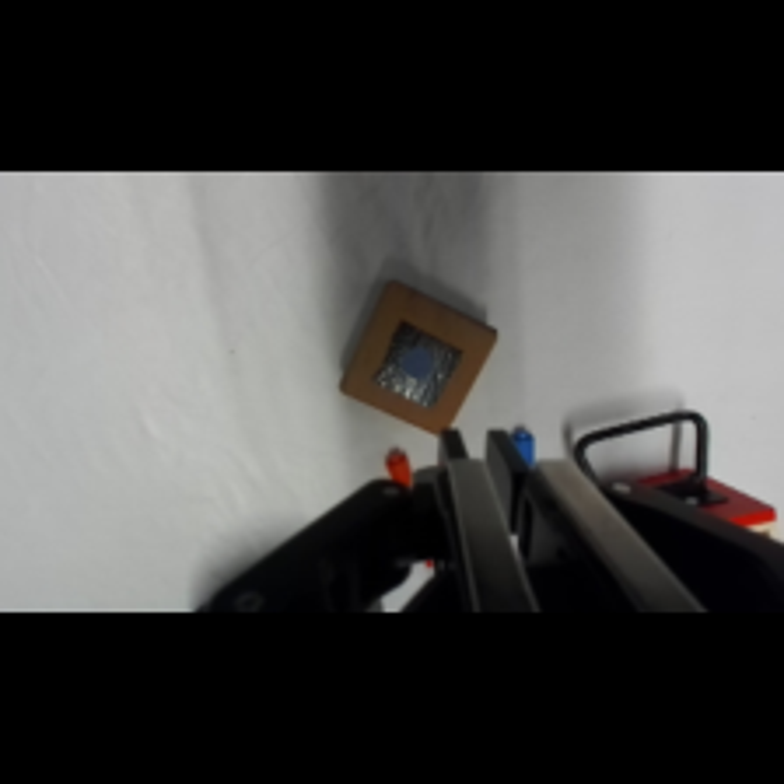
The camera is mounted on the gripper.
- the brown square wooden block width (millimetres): 90
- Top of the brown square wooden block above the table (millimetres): 38
